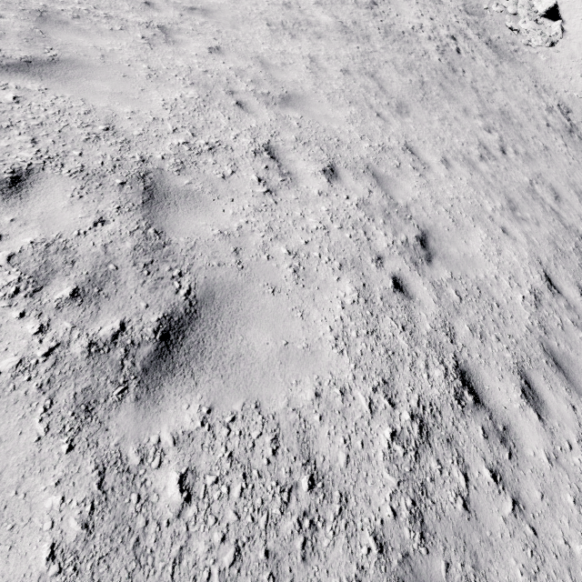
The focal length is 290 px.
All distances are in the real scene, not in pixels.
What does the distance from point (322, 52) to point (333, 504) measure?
11.2 m

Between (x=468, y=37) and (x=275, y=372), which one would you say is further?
(x=468, y=37)

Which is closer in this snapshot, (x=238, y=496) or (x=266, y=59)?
(x=238, y=496)

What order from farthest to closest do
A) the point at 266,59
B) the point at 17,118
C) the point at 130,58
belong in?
the point at 266,59
the point at 130,58
the point at 17,118

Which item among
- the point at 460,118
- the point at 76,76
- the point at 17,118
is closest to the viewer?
the point at 17,118

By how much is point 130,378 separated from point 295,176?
3.58 meters

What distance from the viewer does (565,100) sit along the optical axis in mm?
21422

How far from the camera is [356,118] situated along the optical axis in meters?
6.90

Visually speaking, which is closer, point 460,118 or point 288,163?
point 288,163

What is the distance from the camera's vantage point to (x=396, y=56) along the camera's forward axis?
37.4 ft

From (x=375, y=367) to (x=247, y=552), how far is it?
178cm

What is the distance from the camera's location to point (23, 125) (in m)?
2.94

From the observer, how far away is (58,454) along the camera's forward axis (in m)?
1.59

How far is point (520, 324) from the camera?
4477 millimetres

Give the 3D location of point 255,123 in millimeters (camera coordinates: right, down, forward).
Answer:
(-600, -2874, 4984)

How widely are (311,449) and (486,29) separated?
3407 centimetres

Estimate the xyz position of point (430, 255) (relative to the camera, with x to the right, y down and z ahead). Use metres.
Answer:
(2.21, -0.55, 4.60)

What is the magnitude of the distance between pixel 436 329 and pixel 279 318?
6.76 feet

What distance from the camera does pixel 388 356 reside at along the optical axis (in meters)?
3.02

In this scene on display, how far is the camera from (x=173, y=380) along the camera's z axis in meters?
2.06

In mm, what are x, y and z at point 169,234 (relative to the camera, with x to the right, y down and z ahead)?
(-1186, -555, 2844)

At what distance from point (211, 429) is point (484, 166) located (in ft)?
31.2

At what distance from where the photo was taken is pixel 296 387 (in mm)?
2414
